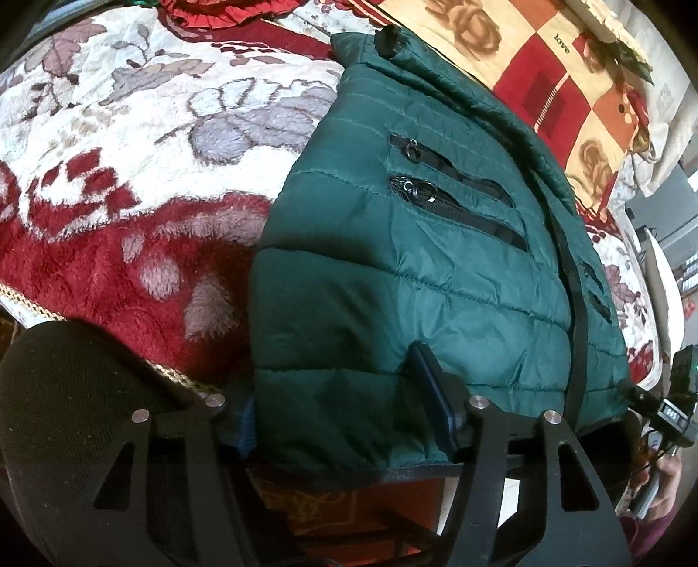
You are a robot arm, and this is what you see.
Prompt: Pixel (x=462, y=207) is how far from the camera?
Response: 15 cm

Prompt: Looking at this photo, what's the depth of pixel (x=404, y=472)?
Response: 9 cm

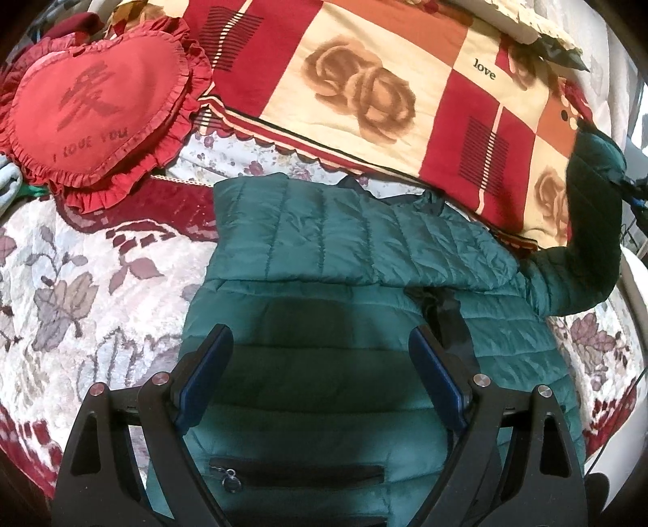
Prompt: Pixel (x=450, y=145) is how far from the camera?
Response: 37 cm

Prompt: Looking at this photo, what's the depth of pixel (x=278, y=143)?
Response: 35 cm

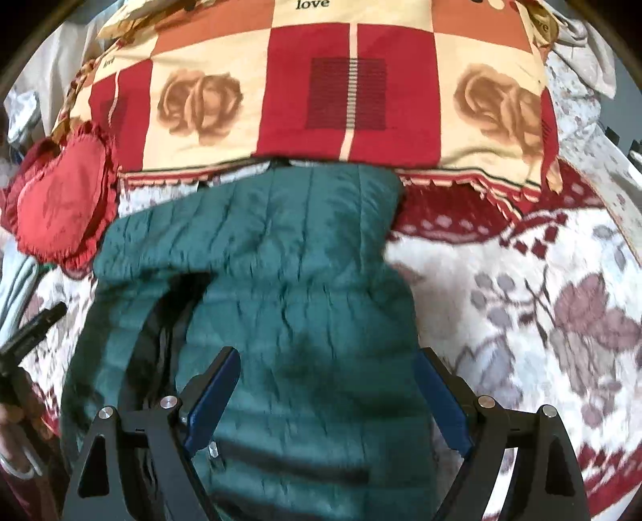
Prompt: Pixel (x=485, y=108) is how far from the camera?
Response: 24 cm

Prompt: Looking at this photo, what's the depth of pixel (x=353, y=99)?
Response: 29 cm

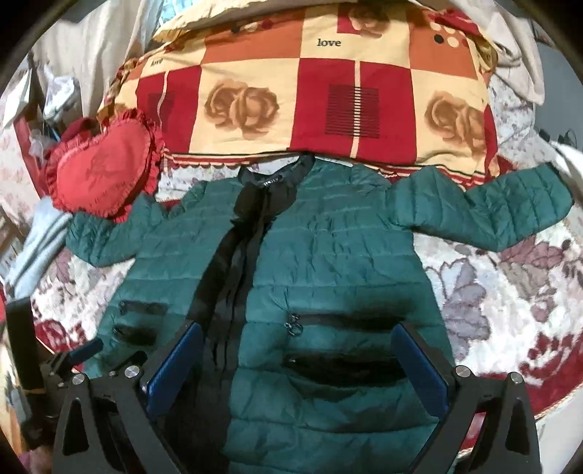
Prompt: Pixel (x=352, y=440) is how far from the camera?
Response: 13 cm

Prompt: Looking at this photo, what's the depth of pixel (x=455, y=223)?
Response: 27 cm

